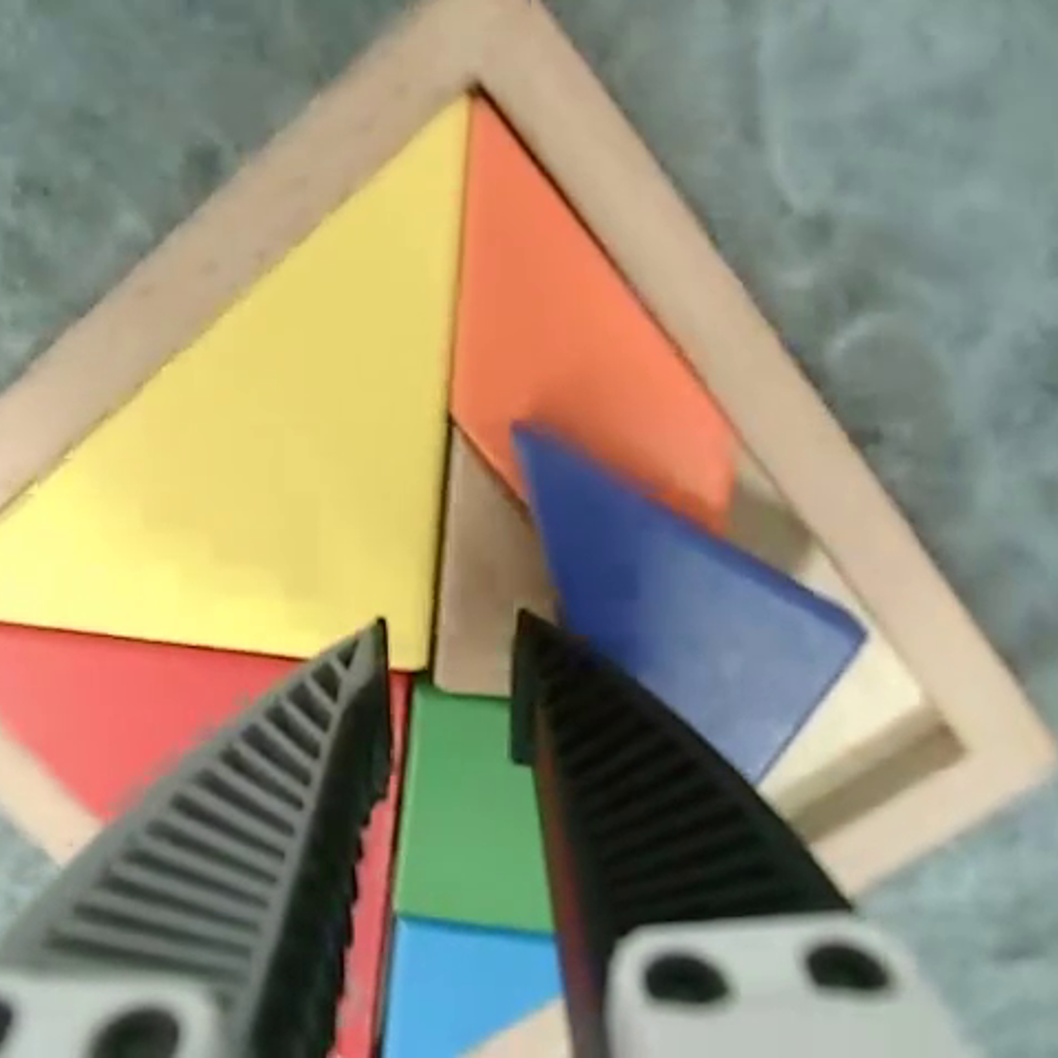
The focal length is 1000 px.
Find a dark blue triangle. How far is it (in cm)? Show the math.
Location: (695, 598)
Endpoints: (530, 487), (815, 709)
Apparent size = sqrt((815 - 530)**2 + (709 - 487)**2) = 361 px
Actual size ~ 4.4 cm
Distance = focal length * actual size / apparent size = 1000 * 4.4 / 361 = 12.2 cm
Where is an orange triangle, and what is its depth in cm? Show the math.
Location: (563, 331)
Endpoints: (459, 422), (632, 289)
Apparent size = sqrt((632 - 459)**2 + (422 - 289)**2) = 218 px
Actual size ~ 2.4 cm
Distance = focal length * actual size / apparent size = 1000 * 2.4 / 218 = 11.0 cm
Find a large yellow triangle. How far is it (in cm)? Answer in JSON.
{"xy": [256, 441], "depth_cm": 11.7}
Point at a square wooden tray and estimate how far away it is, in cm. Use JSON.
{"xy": [124, 360], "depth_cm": 11.6}
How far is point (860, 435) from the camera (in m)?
0.125
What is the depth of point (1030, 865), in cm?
14.2
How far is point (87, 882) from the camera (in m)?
0.084
